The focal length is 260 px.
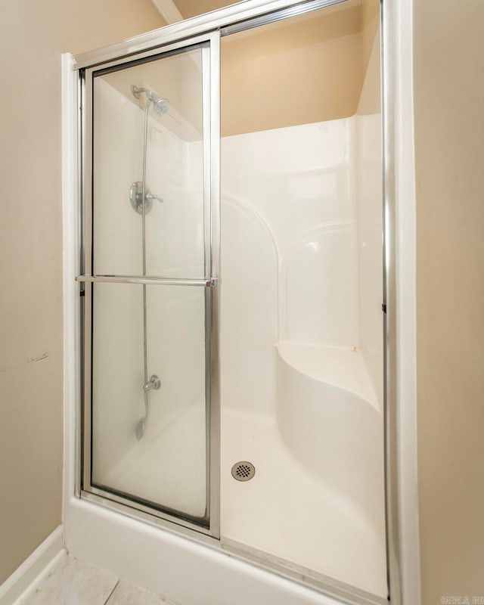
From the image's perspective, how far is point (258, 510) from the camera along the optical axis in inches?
40.4

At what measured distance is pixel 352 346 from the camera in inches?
60.3

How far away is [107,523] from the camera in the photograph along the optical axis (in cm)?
93

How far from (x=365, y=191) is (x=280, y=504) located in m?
1.42

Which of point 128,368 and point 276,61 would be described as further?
point 276,61

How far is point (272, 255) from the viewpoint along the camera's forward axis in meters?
1.61

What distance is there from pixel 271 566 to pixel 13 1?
1838 millimetres

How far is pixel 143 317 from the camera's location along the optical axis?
1.13m

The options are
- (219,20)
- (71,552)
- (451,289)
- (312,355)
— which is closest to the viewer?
(451,289)

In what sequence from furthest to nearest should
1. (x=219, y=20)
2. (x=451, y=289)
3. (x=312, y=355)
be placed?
(x=312, y=355) → (x=219, y=20) → (x=451, y=289)

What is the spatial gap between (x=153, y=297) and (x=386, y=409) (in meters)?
0.92

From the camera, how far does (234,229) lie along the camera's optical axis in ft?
5.49

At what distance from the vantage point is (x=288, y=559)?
800 mm

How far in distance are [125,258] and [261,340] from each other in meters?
0.94

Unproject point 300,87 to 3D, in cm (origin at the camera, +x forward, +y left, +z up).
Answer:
(155, -35, 128)

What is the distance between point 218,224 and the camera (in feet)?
2.74

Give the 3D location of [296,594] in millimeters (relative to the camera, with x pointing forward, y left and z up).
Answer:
(731, -152, -821)

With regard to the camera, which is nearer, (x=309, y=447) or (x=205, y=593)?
(x=205, y=593)

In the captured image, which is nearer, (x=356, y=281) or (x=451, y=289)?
(x=451, y=289)

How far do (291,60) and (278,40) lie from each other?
141mm

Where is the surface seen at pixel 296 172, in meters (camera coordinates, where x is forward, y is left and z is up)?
(1.55, -0.32, 0.78)

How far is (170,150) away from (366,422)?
4.36ft

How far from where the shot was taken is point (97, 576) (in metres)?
0.91
